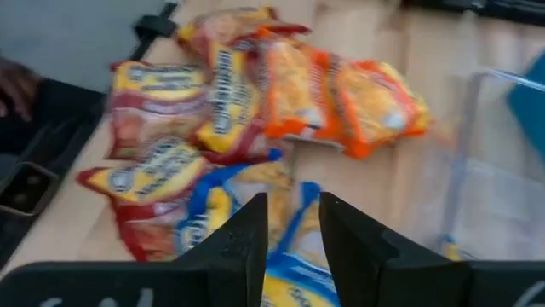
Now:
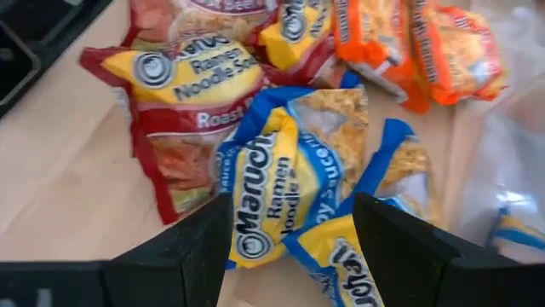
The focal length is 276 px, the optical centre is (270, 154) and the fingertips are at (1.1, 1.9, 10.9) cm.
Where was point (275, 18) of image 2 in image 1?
[208, 118]
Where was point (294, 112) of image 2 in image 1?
[229, 188]
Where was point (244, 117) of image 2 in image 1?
[192, 198]
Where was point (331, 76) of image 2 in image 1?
[264, 148]
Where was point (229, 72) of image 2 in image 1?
[177, 169]
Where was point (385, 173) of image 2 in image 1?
[296, 231]
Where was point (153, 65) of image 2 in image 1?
[119, 178]
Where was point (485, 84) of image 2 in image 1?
[406, 127]
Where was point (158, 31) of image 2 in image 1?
[133, 139]
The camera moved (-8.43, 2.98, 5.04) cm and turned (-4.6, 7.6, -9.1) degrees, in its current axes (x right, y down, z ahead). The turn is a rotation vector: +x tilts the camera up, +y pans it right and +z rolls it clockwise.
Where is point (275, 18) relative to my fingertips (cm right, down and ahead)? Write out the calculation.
Same point in image 1: (208, 118)
Lens distortion: small
Corrected for the turn = (208, 118) rotated by (4.6, -7.6, 9.1) degrees = (176, 80)
Parallax in x = 176 - 275 = -99 px
Pixels from centre = 176 - 270 = -94 px
Depth = (focal length * move right - pixels from centre * move ahead) / parallax = (276 * (-8.43) - (-94) * 5.04) / (-99) = (-2326.68 - (-473.76)) / (-99) = -1852.92 / (-99) = 18.7 cm
Right of the camera = (x - centre x) * depth / focal length = (275 - 270) * 18.7 / 276 = 0.3 cm
Down from the camera = (y - centre y) * depth / focal length = (18 - 154) * 18.7 / 276 = -9.2 cm
From the fingertips = (right, down, depth) - fingertips = (0.3, -9.2, 18.7) - (1.1, 1.9, 10.9) = (-0.8, -11.1, 7.8) cm
Between the fingers? no
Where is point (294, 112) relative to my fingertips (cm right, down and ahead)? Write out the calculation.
Same point in image 1: (229, 188)
Lens distortion: small
Corrected for the turn = (229, 188) rotated by (4.6, -7.6, 9.1) degrees = (188, 156)
Parallax in x = 188 - 294 = -106 px
Pixels from centre = 188 - 270 = -82 px
Depth = (focal length * move right - pixels from centre * move ahead) / parallax = (276 * (-8.43) - (-82) * 5.04) / (-106) = (-2326.68 - (-413.28)) / (-106) = -1913.4 / (-106) = 18.1 cm
Right of the camera = (x - centre x) * depth / focal length = (294 - 270) * 18.1 / 276 = 1.6 cm
Down from the camera = (y - centre y) * depth / focal length = (112 - 154) * 18.1 / 276 = -2.8 cm
From the fingertips = (right, down, depth) - fingertips = (1.6, -2.8, 18.1) - (1.1, 1.9, 10.9) = (0.5, -4.7, 7.2) cm
Between the fingers? no
